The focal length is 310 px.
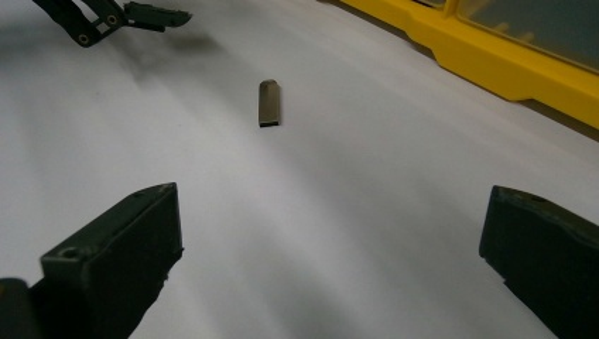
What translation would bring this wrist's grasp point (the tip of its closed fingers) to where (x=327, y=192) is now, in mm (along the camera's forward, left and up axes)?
(45, -5, -6)

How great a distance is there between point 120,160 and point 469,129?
205mm

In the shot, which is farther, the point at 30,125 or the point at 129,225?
the point at 30,125

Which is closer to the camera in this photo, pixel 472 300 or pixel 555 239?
pixel 555 239

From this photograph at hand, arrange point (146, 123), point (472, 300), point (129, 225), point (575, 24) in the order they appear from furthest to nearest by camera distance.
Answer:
point (146, 123) → point (575, 24) → point (472, 300) → point (129, 225)

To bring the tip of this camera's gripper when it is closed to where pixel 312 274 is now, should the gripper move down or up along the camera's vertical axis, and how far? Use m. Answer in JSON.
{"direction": "down", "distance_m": 0.040}

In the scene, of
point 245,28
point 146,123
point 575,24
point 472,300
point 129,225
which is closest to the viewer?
point 129,225

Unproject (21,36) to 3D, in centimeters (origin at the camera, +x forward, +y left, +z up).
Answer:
(29.0, 26.2, 12.6)

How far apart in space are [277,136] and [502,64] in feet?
0.429

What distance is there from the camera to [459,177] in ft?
0.503

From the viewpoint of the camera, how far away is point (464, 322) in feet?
0.387

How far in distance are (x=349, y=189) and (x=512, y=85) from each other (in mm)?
110

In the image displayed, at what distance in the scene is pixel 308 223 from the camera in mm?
149

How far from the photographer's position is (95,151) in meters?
0.193

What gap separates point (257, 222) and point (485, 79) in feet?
0.508

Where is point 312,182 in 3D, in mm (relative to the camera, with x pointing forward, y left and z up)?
(162, -7, -7)

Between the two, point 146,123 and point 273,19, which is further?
point 273,19

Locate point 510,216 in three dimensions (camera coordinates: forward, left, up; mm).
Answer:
(80, -56, -13)

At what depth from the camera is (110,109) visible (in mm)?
214

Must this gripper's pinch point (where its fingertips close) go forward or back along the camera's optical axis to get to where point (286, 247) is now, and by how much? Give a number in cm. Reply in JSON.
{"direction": "forward", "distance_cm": 3.1}

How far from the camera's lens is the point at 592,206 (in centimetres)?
13.7

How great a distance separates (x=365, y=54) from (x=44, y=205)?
0.221m

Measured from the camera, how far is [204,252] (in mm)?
147

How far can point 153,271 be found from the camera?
7.3 cm

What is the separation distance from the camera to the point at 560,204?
140 millimetres

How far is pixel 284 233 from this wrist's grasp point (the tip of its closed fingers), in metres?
0.046

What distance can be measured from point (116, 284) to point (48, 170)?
178 millimetres
